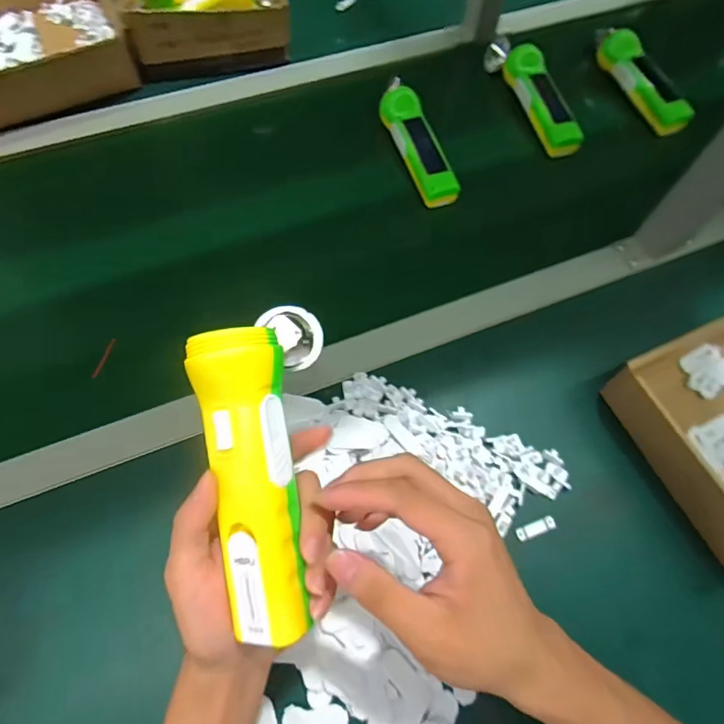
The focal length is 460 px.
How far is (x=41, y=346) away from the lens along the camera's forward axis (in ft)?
2.283

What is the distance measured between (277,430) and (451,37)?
0.721 metres

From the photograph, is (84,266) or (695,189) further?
(84,266)

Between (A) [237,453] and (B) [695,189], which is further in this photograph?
(B) [695,189]

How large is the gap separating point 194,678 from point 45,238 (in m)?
0.626

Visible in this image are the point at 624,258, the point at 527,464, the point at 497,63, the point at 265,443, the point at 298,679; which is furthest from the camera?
the point at 497,63

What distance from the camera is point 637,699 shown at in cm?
27.0

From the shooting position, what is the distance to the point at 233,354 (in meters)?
0.241

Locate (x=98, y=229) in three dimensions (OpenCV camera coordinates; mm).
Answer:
(-382, -191, 670)

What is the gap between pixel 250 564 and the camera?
235 millimetres

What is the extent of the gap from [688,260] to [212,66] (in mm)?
670

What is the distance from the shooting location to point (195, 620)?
0.241 m

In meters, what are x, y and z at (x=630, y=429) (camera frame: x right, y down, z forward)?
(0.261, 0.066, 0.451)

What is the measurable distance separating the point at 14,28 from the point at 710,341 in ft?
3.275

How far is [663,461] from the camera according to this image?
427 mm

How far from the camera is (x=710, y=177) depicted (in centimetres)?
45.3

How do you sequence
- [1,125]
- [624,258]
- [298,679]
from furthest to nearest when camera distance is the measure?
[1,125] > [624,258] > [298,679]

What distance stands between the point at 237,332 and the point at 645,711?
319 millimetres

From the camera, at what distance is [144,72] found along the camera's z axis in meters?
0.630

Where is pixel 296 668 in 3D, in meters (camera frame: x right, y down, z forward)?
(-0.052, 0.243, 0.367)

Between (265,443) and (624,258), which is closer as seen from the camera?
(265,443)

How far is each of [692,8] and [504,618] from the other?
59.83 inches

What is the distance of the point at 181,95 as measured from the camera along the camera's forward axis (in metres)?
0.661
